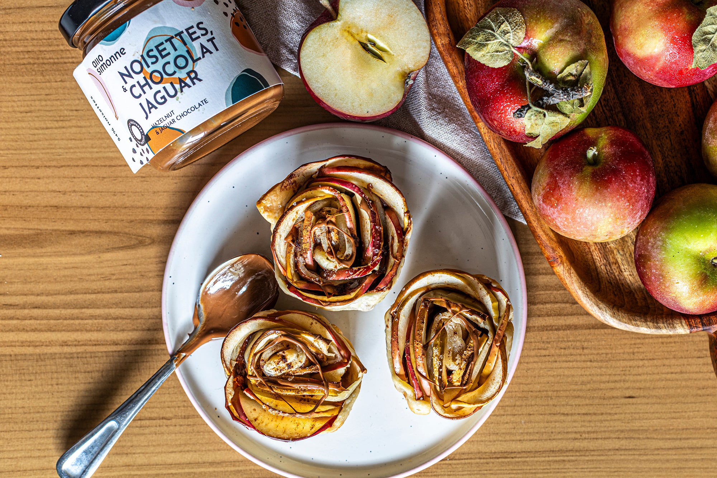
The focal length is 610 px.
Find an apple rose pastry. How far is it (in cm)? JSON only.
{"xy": [337, 232], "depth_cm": 33.9}
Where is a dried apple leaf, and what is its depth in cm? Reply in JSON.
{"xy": [494, 37], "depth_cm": 30.6}
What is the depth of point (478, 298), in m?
0.340
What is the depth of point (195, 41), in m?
0.313
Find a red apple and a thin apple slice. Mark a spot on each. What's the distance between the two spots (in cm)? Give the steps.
Red apple: pixel (594, 184), depth ≈ 31.9 cm
Thin apple slice: pixel (277, 421), depth ≈ 34.0 cm
Difference in the image plane ≈ 21.4 cm
Depth difference = 34.0 − 31.9 = 2.1 cm
Total distance = √(difference in the image plane² + depth difference²) = √(21.4² + 2.1²) = 21.5 cm
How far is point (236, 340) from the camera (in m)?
0.345
